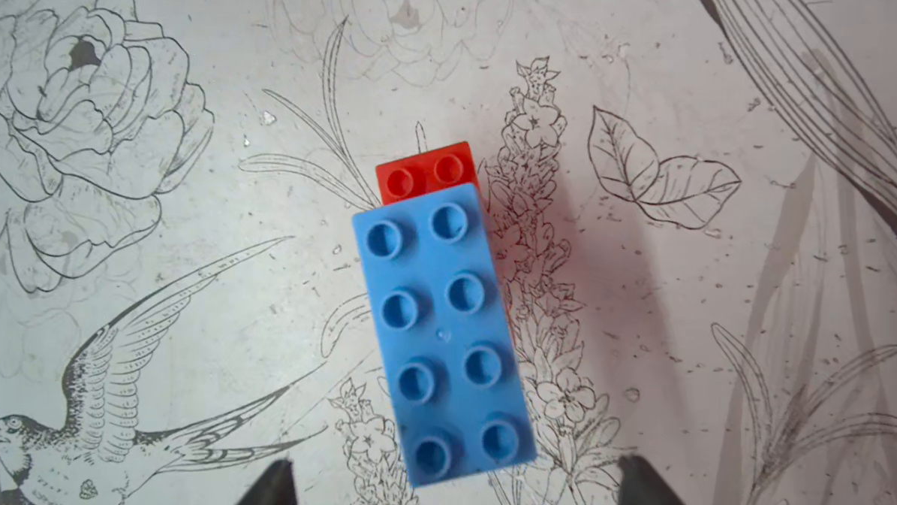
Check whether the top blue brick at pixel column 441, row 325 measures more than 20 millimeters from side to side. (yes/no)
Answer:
yes
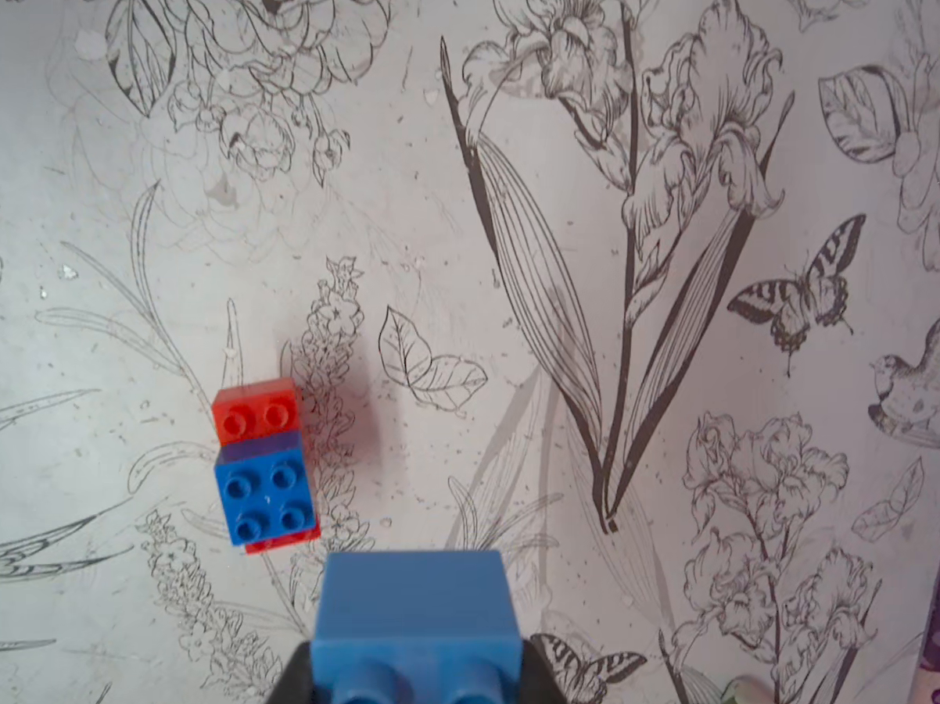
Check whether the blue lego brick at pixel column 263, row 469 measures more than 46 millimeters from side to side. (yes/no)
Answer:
no
